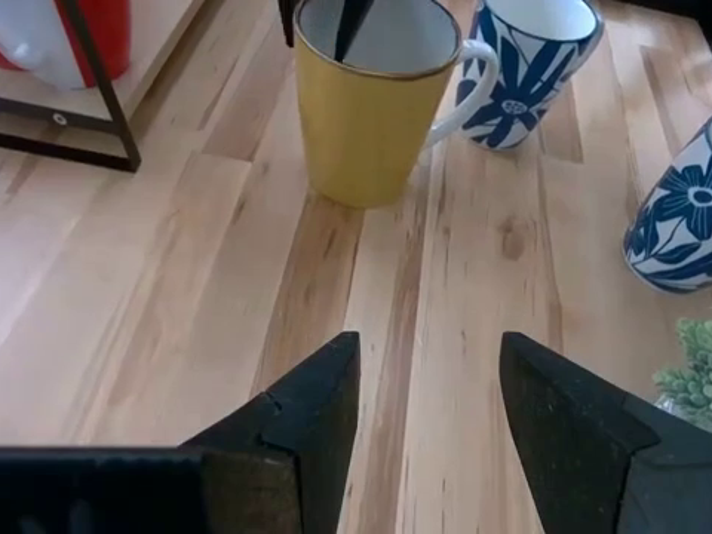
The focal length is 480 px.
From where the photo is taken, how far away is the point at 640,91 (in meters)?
0.469

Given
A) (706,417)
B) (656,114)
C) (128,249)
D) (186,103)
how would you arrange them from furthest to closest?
1. (656,114)
2. (186,103)
3. (128,249)
4. (706,417)

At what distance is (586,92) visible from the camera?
45.5 cm

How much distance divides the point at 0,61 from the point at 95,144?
92 mm

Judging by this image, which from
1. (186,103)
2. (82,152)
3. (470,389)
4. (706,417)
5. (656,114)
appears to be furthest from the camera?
(656,114)

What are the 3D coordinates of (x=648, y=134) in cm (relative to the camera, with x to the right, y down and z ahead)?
(27.7, -12.6, 43.1)

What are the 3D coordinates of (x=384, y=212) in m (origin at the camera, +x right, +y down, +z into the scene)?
(0.022, -0.039, 0.347)

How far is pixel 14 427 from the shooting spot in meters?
0.249

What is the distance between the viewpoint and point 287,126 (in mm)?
384

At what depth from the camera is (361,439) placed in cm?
26.0

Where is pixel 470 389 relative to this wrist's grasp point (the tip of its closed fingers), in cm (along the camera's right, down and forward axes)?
(5.0, 5.3, 17.3)

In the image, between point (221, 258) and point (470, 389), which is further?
point (221, 258)

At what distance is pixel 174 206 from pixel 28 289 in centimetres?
9.5

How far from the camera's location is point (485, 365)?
11.43 inches

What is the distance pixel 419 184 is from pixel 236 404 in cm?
20.4

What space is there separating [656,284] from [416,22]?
24.5 cm

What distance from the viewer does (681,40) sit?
533mm

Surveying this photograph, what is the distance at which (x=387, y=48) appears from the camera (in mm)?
296

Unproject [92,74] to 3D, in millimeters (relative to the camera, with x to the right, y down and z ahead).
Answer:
(-158, -116, 301)

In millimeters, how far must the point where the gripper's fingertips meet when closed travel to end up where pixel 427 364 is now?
184

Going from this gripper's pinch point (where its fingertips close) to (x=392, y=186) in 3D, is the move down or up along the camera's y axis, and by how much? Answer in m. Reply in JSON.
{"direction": "up", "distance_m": 0.076}

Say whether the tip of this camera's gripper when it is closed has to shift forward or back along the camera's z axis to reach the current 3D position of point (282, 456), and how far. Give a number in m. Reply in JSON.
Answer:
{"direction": "back", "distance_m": 0.052}

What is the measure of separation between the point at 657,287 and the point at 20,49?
0.420 meters

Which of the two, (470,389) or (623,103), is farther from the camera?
(623,103)

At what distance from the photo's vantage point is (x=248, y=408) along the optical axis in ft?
0.230

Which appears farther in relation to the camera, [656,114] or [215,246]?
[656,114]

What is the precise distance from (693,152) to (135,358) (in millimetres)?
346
